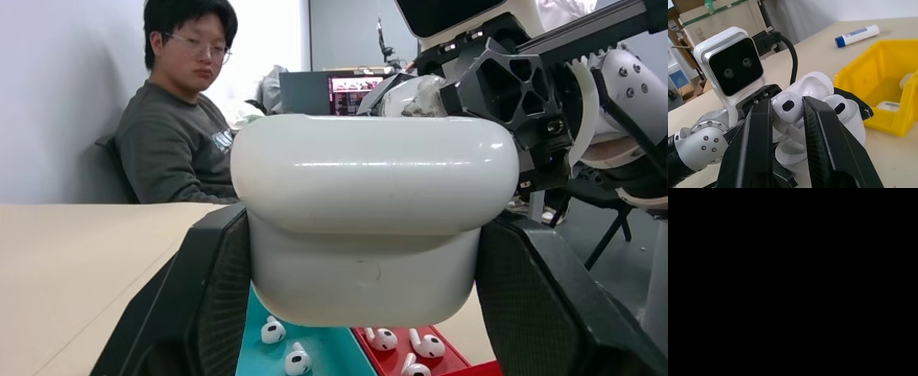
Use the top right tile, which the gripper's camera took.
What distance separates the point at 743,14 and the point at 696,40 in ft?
0.93

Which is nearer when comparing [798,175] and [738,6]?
[798,175]

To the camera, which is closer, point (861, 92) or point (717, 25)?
point (861, 92)

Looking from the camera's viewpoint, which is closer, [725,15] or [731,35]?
[731,35]

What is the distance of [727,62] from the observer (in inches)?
6.48

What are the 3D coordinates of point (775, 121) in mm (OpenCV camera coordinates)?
(-8, 13, 101)

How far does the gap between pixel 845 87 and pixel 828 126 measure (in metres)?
0.29

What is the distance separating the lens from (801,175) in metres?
0.12

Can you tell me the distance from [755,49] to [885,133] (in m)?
0.23

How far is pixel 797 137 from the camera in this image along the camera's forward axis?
106mm

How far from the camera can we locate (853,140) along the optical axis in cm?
6.9

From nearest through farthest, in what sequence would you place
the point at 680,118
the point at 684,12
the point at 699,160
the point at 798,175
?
the point at 798,175 → the point at 699,160 → the point at 680,118 → the point at 684,12

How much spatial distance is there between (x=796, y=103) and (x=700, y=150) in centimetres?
17.9

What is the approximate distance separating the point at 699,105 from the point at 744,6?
64.0 cm

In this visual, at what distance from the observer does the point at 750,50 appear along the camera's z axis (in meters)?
0.18

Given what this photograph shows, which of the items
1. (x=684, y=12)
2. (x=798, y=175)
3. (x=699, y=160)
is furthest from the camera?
(x=684, y=12)

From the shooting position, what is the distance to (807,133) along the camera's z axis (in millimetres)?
87

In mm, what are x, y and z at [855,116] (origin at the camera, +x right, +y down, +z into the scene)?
(34, 12, 117)

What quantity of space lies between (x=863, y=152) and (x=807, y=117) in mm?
28

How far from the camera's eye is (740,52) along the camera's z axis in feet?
0.56

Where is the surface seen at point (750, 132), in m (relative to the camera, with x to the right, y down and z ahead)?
(-0.014, 0.013, 0.068)

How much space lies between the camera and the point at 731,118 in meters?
0.19

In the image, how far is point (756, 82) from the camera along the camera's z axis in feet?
0.61
